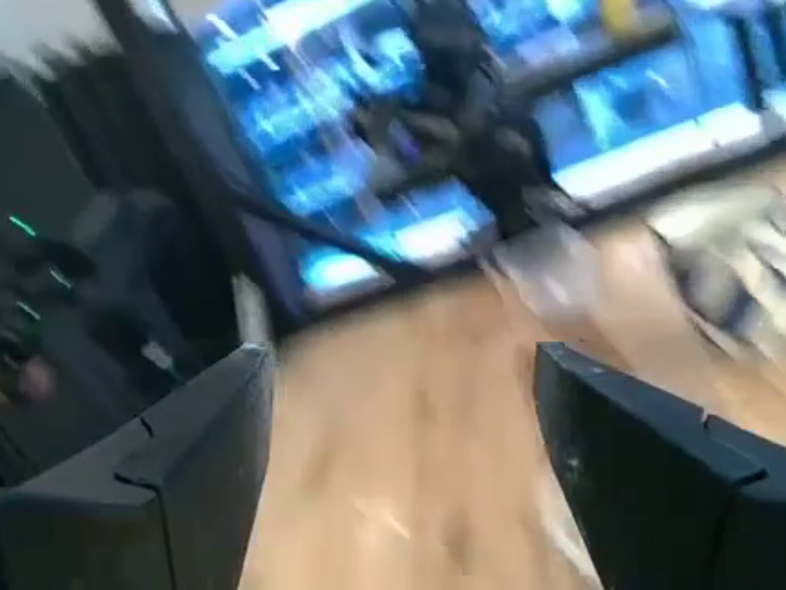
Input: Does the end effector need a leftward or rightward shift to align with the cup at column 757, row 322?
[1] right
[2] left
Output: 1
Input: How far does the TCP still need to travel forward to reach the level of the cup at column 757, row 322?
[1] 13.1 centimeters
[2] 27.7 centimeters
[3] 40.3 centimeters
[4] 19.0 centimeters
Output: 2
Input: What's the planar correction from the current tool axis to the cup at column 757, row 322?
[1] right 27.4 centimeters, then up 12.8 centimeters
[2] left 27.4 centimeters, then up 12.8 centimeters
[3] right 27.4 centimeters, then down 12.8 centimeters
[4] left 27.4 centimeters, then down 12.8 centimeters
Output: 3
